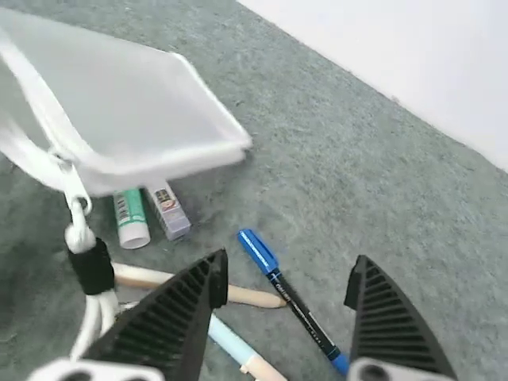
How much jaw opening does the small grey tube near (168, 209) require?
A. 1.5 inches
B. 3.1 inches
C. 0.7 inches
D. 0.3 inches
C.
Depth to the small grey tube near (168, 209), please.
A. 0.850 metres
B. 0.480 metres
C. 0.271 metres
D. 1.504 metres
C.
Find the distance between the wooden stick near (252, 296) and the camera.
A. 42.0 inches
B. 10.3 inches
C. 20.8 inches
B.
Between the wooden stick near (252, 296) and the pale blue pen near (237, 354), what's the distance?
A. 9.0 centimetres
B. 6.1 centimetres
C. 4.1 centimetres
C.
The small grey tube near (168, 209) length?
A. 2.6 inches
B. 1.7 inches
B.
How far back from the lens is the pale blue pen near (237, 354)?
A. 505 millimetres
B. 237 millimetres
B.
